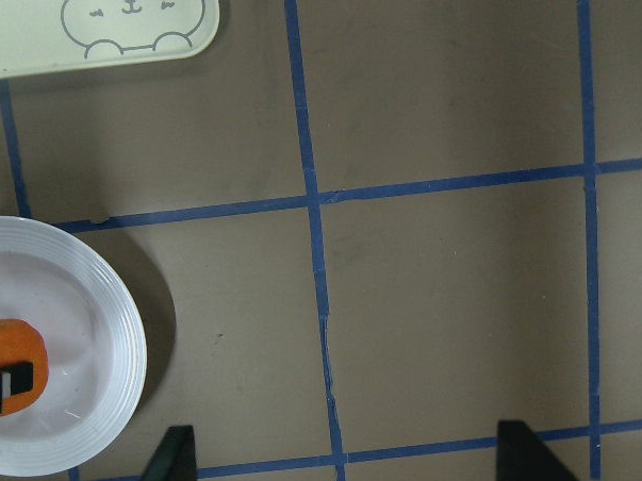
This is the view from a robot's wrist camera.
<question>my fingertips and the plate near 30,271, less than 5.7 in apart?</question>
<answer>no</answer>
